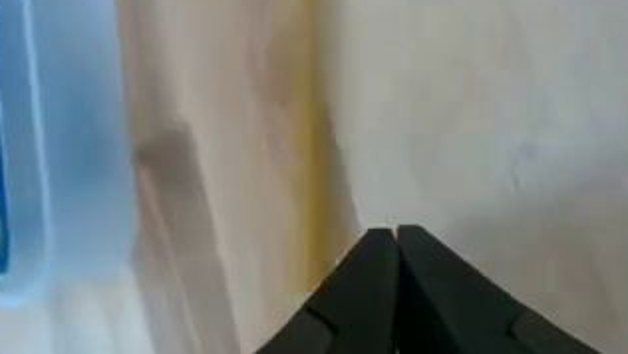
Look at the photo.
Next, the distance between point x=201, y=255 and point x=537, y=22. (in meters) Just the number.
0.098
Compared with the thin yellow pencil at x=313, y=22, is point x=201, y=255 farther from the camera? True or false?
True.
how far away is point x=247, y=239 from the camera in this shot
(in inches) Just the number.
6.0
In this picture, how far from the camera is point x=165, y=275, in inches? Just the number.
6.8
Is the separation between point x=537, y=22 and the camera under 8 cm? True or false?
False.
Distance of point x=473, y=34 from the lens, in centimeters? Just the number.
11.3
